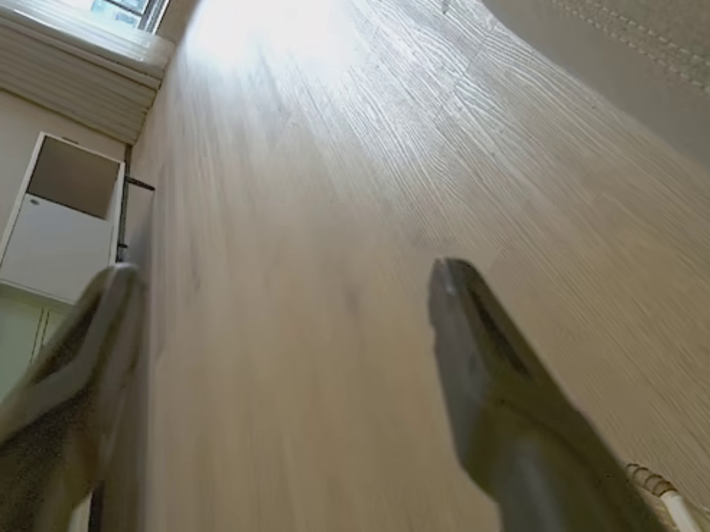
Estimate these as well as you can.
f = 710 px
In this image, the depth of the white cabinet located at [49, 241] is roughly 2.19 meters.
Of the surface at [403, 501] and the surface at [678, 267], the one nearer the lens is the surface at [678, 267].
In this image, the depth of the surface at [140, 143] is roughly 3.69 meters.
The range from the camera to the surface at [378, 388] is 1.01 meters.
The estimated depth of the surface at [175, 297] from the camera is 2.10 meters.
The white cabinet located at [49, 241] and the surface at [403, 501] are 1.69 meters apart.
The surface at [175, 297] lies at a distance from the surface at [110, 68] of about 1.96 meters.
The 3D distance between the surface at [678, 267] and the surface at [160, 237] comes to 2.07 meters.
